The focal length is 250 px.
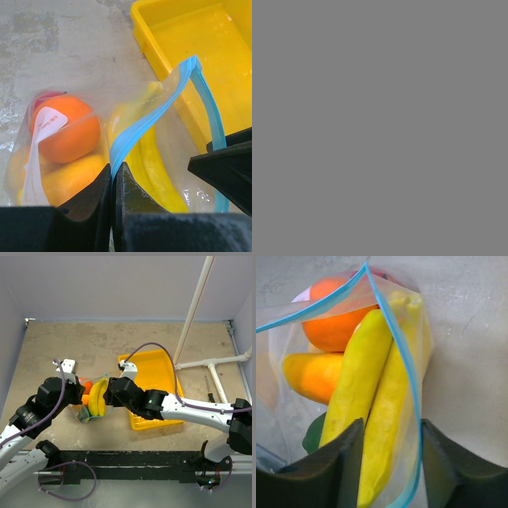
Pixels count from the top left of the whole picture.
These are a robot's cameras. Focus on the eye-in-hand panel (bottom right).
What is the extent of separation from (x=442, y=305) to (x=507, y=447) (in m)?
0.182

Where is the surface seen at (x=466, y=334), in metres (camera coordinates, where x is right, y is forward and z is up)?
(0.099, 0.286, 0.056)

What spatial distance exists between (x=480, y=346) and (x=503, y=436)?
10.3 cm

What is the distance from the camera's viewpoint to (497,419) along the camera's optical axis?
0.264m

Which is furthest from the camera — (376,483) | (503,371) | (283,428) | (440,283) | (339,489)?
(283,428)

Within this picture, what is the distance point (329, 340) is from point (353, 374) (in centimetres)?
5.1

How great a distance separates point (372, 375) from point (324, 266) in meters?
0.289

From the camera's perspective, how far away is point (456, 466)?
75 mm

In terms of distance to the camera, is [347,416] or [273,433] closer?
[347,416]

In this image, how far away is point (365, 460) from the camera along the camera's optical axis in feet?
0.644

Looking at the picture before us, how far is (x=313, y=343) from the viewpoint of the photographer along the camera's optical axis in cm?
24.1

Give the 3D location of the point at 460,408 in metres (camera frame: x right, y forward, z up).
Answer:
(0.093, 0.285, -0.032)

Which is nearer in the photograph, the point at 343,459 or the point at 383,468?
the point at 343,459

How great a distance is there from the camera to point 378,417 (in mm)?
200

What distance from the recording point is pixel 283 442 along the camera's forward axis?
0.437 metres

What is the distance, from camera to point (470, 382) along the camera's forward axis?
28.1 cm

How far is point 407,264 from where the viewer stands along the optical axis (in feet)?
1.080
